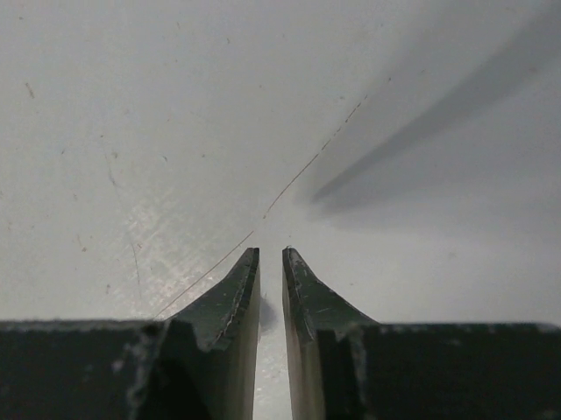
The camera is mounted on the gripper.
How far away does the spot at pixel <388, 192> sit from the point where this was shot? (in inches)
5.8 in

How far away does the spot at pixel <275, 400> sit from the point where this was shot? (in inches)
8.4 in

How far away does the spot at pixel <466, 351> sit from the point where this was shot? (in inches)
1.3 in

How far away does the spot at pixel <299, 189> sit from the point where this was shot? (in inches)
6.2 in

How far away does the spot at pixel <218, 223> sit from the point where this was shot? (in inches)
6.9 in

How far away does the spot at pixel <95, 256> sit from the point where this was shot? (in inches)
8.0 in

